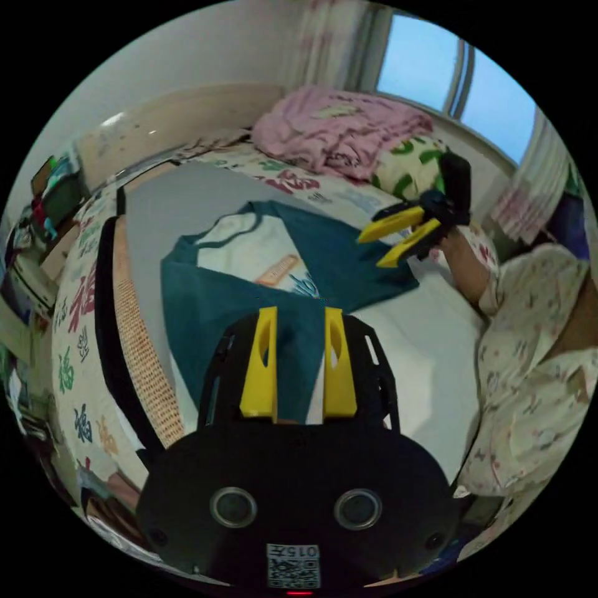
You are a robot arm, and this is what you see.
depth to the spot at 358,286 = 28 cm
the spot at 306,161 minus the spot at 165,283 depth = 31 cm
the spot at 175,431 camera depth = 15 cm
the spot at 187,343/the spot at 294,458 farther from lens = the spot at 187,343
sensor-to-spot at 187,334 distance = 21 cm
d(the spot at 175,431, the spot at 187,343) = 12 cm
